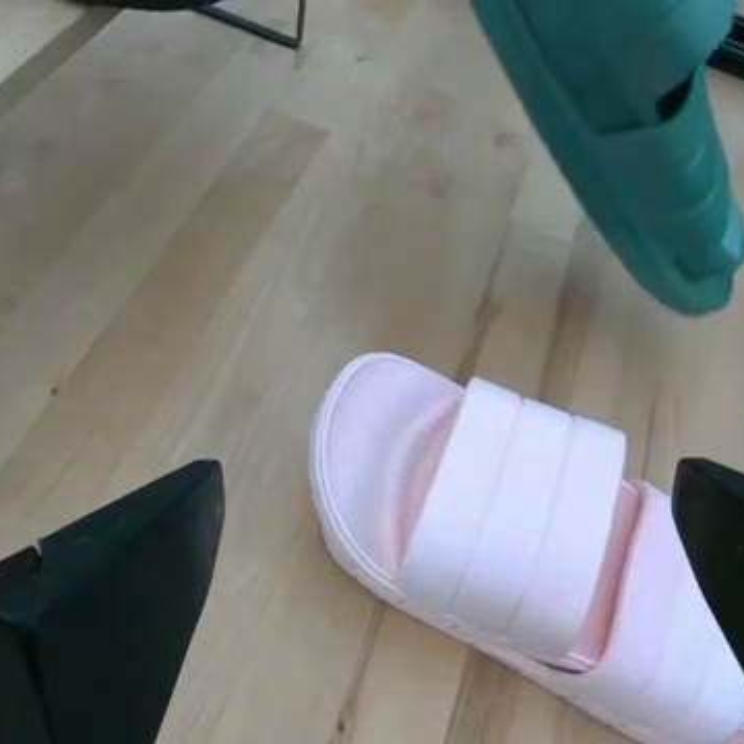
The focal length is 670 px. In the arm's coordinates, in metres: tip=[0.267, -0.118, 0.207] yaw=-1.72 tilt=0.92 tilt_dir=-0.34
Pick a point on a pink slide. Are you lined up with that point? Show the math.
Pink slide: at (488, 525)
Going straight down, the gripper lands at: (301, 676)
Offset right in the picture ≈ 0.058 m
Offset up in the picture ≈ 0.044 m
Picture right, in the arm's axes = (cos(yaw), sin(yaw)) = (cos(-1.72), sin(-1.72)) = (-0.149, -0.989)
Picture up, in the arm's axes = (-sin(yaw), cos(yaw)) = (0.989, -0.149)
Move = offset right * picture right + offset up * picture up = 0.058 * (-0.149, -0.989) + 0.044 * (0.989, -0.149) = (0.035, -0.064) m
New position = tip + move = (0.267, -0.118) + (0.035, -0.064) = (0.302, -0.182) m
Distance to move = sqrt(0.035^2 + (-0.064)^2) = 0.073 m
Lined up (within 0.02 m)? 0.073 >= 0.02, so no
